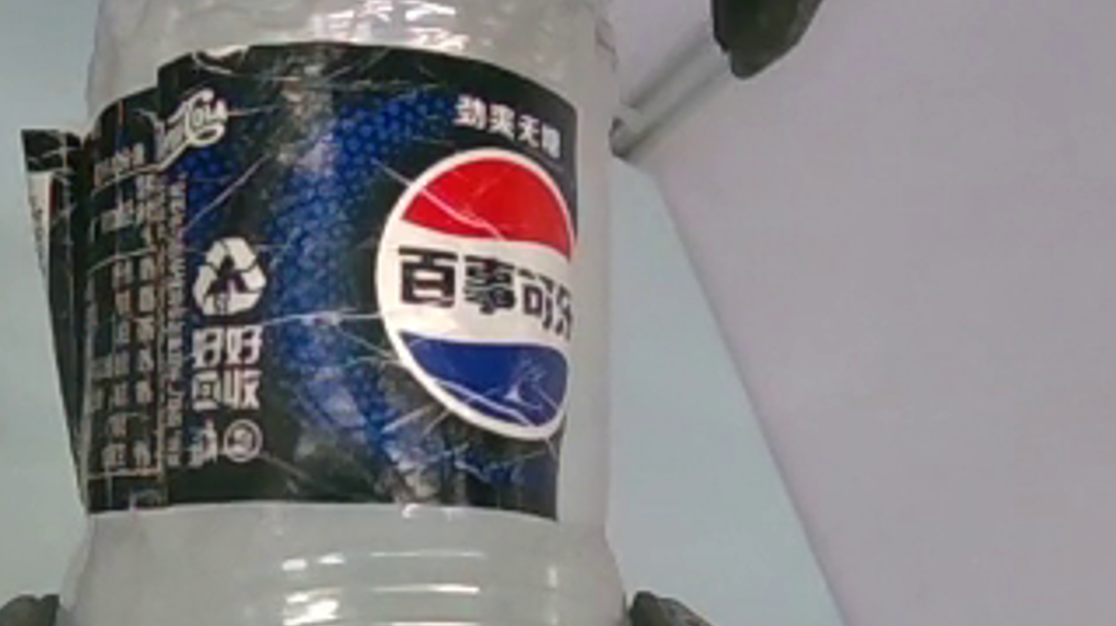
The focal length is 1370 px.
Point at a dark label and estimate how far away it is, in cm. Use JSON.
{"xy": [309, 246], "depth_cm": 12.0}
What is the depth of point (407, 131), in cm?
12.2
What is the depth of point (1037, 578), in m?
0.722
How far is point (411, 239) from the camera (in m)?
0.121
